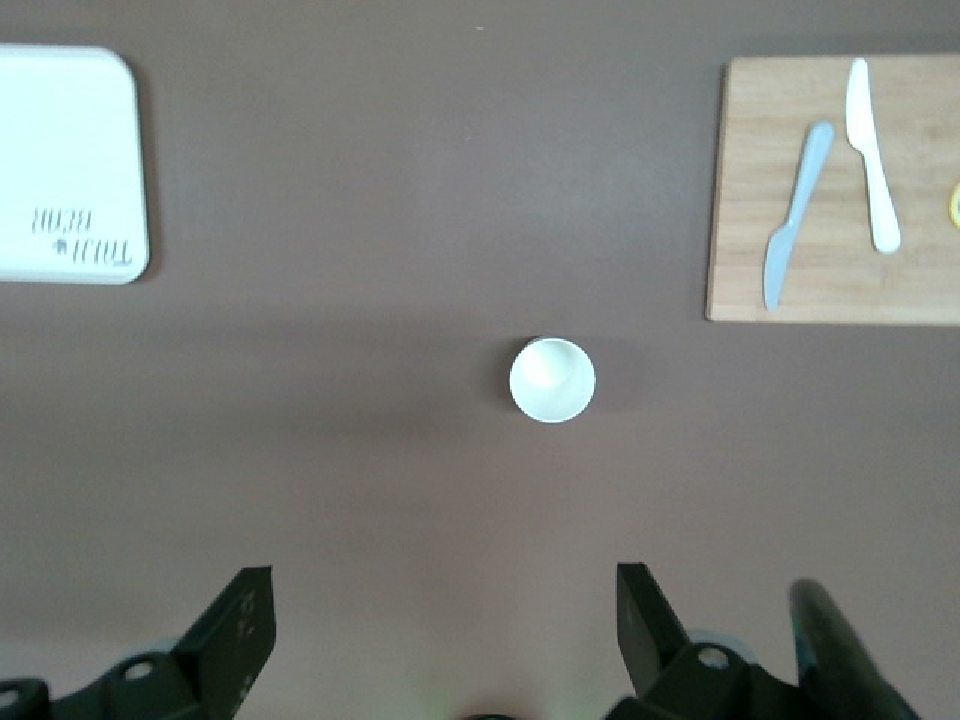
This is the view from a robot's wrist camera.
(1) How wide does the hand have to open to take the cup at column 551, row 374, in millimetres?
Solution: roughly 81 millimetres
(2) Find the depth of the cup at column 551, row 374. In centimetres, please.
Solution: roughly 56.4 centimetres
